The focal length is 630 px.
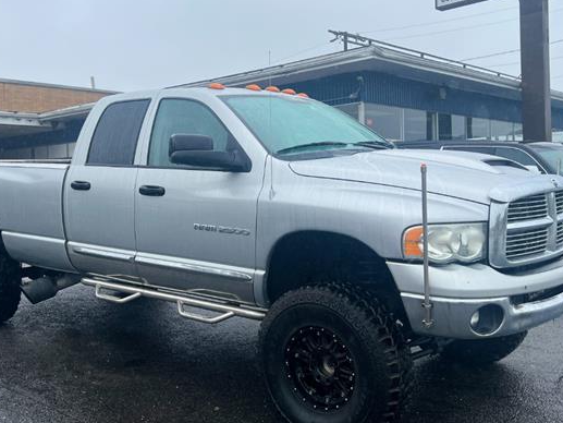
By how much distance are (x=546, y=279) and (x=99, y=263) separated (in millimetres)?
3176

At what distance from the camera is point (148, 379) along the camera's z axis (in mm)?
4671

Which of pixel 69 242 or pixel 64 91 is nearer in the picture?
pixel 69 242

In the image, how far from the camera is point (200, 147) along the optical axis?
387 centimetres

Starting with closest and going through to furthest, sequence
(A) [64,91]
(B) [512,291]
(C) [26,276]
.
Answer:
1. (B) [512,291]
2. (C) [26,276]
3. (A) [64,91]

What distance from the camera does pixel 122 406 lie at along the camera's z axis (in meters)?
4.16

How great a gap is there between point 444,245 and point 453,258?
0.08m

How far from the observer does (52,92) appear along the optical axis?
90.6ft

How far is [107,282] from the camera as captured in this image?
5.02 meters

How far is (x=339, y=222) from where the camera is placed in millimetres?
3493

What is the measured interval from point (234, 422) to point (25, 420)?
51.7 inches

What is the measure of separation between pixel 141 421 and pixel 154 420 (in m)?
0.08

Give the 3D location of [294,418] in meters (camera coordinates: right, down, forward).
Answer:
(0.07, 1.17, 3.64)

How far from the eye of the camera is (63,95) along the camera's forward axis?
2799cm

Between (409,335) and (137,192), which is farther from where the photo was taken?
(137,192)

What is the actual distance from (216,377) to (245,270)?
1.20 metres

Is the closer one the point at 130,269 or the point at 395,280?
the point at 395,280

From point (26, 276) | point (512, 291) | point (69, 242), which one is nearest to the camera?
point (512, 291)

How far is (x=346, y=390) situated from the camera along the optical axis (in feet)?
11.5

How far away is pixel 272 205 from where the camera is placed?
148 inches

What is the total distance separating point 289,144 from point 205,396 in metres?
1.80

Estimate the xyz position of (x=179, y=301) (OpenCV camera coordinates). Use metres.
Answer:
(-0.71, 0.62, 4.40)

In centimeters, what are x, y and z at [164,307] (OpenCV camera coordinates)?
(-130, 107, 704)
